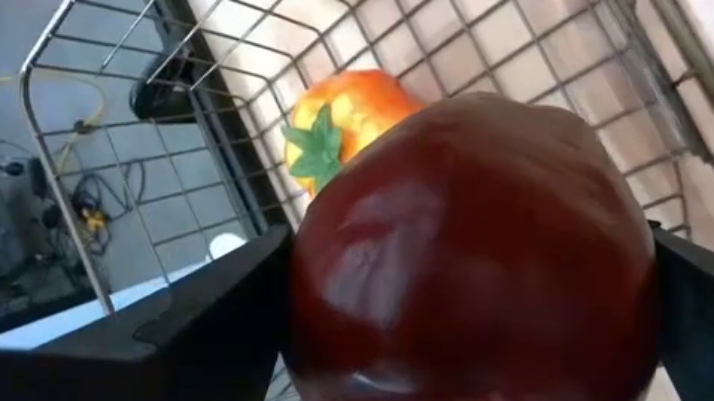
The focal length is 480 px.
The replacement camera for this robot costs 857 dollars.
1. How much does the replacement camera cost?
857 dollars
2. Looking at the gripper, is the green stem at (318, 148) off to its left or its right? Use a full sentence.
Measured against the claw, the green stem at (318, 148) lies left.
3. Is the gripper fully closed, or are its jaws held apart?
Its jaws are held apart.
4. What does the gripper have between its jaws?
A shiny dark red, rounded object
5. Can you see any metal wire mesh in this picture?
Yes, there is metal wire mesh in view.
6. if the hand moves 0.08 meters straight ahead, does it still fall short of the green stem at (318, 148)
Yes.
